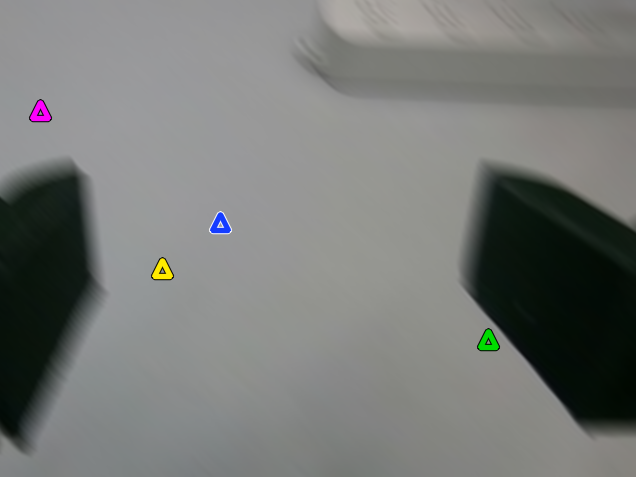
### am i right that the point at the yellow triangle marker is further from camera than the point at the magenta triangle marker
no

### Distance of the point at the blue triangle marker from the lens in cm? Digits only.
22.8

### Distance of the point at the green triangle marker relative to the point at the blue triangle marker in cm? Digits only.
11.5

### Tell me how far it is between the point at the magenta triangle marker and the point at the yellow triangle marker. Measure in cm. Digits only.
15.0

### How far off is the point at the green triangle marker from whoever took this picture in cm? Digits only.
19.8

